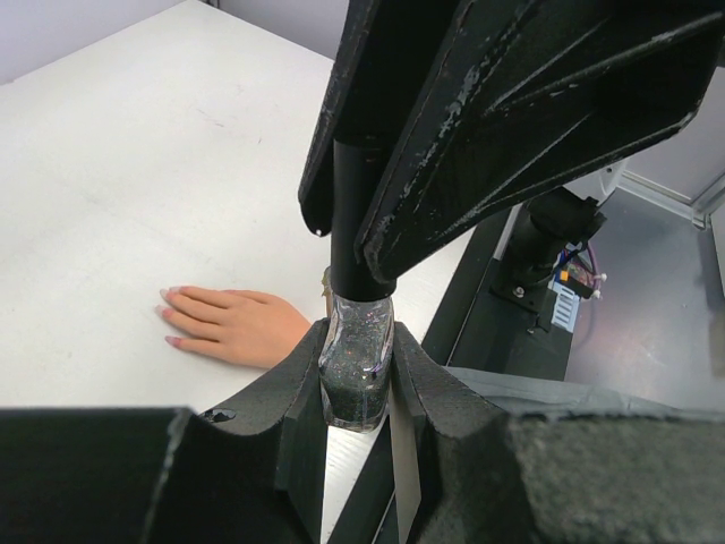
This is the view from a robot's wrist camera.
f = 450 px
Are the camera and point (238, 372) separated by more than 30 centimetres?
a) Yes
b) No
a
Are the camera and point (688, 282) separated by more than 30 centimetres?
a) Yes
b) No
a
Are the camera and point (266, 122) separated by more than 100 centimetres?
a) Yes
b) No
b
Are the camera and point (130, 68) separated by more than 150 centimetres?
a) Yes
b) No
b
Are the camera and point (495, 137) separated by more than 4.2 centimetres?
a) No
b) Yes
b
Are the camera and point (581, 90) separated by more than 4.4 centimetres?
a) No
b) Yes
b
